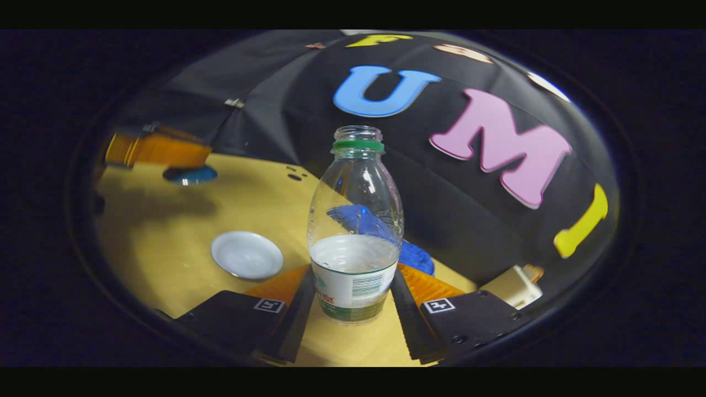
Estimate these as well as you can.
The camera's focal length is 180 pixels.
(1) Find the distance between the point at <261, 286> and the point at <330, 288>.
A) 82 mm
B) 142 mm
C) 48 mm
D) 243 mm
Solution: C
(2) What's the straight distance from the point at <356, 275> over to the point at <323, 162>?
A) 318 mm
B) 184 mm
C) 953 mm
D) 551 mm
Solution: D
(3) Okay, the point at <323, 162> versus the point at <261, 286>: which one's closer to the camera?
A) the point at <261, 286>
B) the point at <323, 162>
Solution: A
